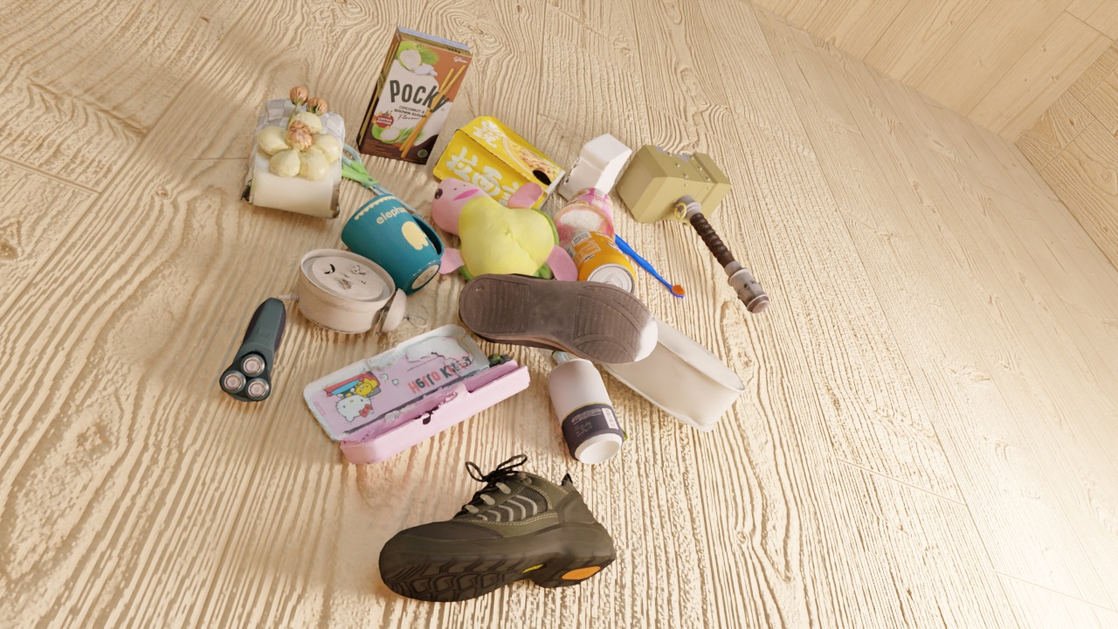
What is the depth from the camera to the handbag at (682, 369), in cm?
106.9
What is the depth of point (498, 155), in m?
1.201
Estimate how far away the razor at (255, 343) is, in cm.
80.4
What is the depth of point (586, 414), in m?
0.906
